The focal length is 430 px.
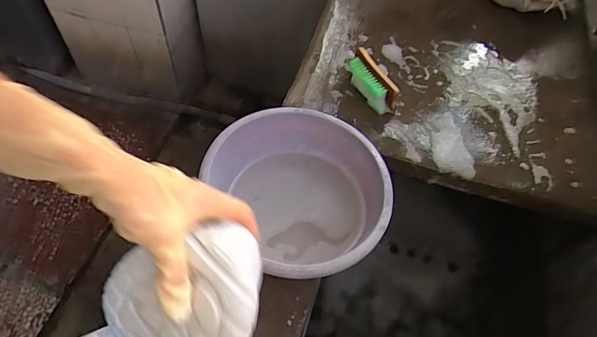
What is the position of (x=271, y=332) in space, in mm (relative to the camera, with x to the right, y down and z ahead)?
(-36, 220, 579)

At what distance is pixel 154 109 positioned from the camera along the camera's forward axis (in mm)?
1638

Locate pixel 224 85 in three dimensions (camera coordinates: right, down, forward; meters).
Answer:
(-0.311, -0.348, 1.821)

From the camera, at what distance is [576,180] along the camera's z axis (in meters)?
0.68

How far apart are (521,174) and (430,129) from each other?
15.8cm

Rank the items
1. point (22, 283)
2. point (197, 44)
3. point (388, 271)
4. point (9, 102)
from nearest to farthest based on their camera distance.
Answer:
point (9, 102) → point (388, 271) → point (22, 283) → point (197, 44)

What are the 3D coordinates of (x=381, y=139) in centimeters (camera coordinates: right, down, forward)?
(13.9, -4.8, 72.8)

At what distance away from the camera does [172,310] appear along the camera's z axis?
0.33 m

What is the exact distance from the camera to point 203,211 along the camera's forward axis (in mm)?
359

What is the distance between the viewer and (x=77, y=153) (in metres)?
0.32

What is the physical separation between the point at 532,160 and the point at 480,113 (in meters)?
0.12

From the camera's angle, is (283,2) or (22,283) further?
(283,2)

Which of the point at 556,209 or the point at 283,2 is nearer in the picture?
the point at 556,209

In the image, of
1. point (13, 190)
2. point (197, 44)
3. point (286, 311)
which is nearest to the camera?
point (286, 311)

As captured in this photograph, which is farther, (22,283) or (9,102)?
(22,283)

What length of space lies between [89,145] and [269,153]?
0.40m

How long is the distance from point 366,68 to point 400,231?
417 mm

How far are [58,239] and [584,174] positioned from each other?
4.396ft

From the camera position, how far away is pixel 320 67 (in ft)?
2.52

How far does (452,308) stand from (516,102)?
433 millimetres

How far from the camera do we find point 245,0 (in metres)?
1.57

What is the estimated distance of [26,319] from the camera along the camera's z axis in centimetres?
116.4

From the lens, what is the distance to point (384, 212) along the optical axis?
0.59m
